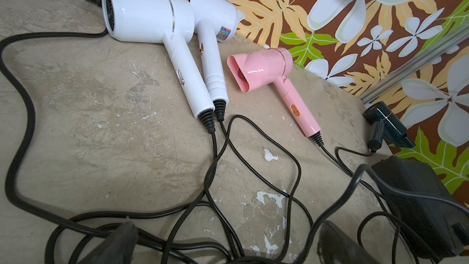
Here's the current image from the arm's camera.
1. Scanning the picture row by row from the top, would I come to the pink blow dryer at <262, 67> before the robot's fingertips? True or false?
True
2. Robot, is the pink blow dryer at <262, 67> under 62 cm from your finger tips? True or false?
True
